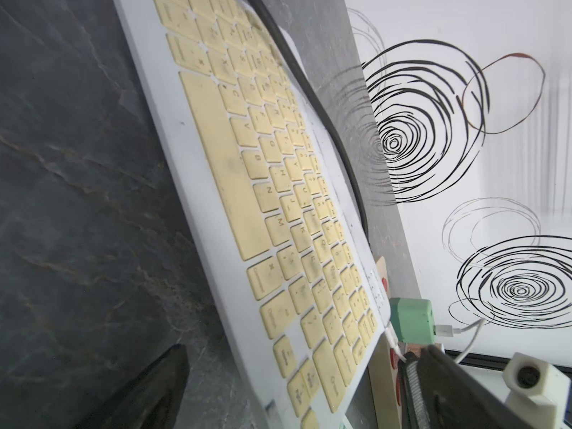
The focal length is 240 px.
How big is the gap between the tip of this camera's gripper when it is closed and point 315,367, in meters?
0.030

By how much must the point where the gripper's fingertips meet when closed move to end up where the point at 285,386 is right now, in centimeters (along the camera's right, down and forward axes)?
(-0.8, 1.7, 0.7)

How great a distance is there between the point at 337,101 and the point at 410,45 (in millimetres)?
239

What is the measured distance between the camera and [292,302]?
0.387ft

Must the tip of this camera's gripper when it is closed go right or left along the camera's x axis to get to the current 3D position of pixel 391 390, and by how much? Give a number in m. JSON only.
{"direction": "right", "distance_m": 0.104}

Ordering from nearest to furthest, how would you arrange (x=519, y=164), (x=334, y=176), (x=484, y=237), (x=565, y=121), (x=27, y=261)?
1. (x=27, y=261)
2. (x=334, y=176)
3. (x=565, y=121)
4. (x=519, y=164)
5. (x=484, y=237)

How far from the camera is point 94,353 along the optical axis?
0.090 meters

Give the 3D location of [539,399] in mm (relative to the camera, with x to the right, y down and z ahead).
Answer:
(197, 134, 169)

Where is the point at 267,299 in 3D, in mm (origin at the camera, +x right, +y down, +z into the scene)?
(-8, 36, 108)

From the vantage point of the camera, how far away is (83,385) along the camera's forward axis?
0.283 ft

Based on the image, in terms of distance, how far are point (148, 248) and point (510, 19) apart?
55.6 centimetres

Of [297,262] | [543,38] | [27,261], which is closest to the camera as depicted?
[27,261]

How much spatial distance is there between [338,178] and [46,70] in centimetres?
16.9

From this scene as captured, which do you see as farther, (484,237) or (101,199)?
(484,237)

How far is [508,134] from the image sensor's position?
42.2cm

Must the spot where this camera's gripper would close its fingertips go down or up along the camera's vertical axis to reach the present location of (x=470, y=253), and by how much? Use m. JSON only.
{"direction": "down", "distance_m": 0.042}

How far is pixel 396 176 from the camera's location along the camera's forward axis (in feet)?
1.810

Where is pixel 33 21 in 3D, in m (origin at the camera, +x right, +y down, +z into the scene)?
(-0.084, -0.061, 0.088)

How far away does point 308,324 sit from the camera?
4.76 inches

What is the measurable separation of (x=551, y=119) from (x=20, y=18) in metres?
0.634

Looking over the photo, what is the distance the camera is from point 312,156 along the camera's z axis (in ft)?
0.581

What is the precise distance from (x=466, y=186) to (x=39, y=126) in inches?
25.18

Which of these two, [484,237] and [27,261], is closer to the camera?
[27,261]

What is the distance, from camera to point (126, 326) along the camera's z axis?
0.098m

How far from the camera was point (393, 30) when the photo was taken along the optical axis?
0.413 meters

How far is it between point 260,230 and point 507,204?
62.0cm
